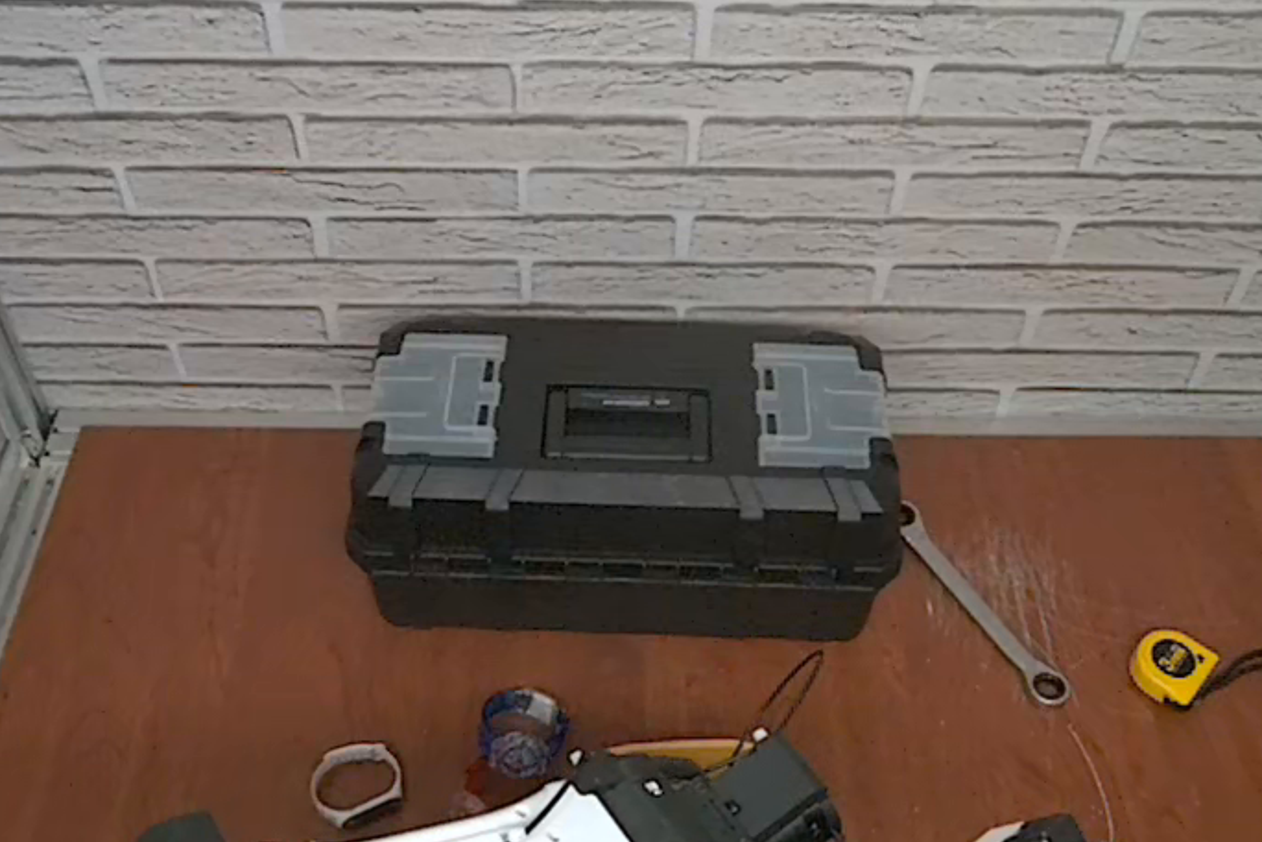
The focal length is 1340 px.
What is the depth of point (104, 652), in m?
1.075
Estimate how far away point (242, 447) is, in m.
1.224
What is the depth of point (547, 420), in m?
0.990
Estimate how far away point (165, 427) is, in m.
1.227
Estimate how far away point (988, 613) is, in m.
1.099
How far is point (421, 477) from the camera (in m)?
0.960
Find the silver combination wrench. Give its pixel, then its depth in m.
(1047, 685), 1.054 m
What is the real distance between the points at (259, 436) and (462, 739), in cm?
38.7
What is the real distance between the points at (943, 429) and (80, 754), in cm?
81.0
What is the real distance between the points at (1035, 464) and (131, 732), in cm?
81.2
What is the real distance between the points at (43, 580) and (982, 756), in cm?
77.6
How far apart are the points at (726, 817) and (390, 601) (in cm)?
48.5
